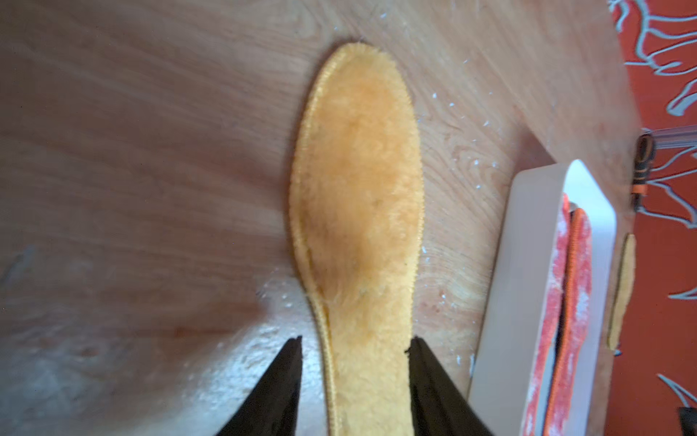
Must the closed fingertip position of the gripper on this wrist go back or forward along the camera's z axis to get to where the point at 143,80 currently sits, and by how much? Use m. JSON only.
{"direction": "back", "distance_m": 0.017}

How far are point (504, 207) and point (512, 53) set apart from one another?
4.88 inches

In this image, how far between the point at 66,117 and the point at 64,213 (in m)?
0.026

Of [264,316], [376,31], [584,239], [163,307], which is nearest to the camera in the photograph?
[163,307]

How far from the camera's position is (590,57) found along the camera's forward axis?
0.329 meters

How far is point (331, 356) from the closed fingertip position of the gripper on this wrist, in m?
0.035

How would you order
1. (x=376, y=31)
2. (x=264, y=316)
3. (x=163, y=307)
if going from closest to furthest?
(x=163, y=307)
(x=264, y=316)
(x=376, y=31)

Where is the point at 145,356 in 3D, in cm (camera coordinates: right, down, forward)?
(-7.1, 4.7, 8.3)

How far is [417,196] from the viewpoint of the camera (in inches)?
5.50

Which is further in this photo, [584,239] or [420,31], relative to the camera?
[584,239]

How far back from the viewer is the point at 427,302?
6.59 inches

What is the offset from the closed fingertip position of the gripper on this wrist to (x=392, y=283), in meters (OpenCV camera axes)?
(0.022, -0.013, 0.038)

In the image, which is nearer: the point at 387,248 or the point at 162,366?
the point at 162,366

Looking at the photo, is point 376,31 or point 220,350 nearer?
point 220,350

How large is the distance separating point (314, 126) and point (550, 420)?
1.151ft

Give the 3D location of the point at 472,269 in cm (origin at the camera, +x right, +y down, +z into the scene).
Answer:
(9.7, 4.4, 19.7)

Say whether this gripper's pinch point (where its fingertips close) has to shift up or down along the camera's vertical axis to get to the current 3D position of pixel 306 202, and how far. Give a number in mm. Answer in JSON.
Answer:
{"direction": "up", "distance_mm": 54}

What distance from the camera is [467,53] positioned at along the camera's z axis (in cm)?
17.4

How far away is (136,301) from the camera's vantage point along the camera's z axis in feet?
0.266

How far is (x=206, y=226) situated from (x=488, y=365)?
22.1cm

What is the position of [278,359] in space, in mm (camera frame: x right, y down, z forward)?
(-24, 45, 80)

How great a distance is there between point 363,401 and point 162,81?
6.30 inches

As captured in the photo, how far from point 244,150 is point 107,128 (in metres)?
0.039

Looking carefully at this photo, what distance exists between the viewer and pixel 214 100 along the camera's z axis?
3.52 inches

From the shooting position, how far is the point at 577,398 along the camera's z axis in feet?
0.900

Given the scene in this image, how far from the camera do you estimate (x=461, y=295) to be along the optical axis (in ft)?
0.624

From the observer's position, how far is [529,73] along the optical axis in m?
0.231
